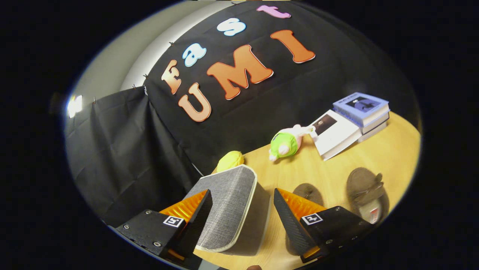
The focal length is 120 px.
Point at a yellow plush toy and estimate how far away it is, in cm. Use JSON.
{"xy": [232, 160], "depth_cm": 59.1}
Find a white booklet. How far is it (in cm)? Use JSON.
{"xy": [336, 133], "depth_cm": 32.3}
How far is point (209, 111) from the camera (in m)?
0.84
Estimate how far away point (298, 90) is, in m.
0.59
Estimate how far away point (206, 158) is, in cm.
107.6
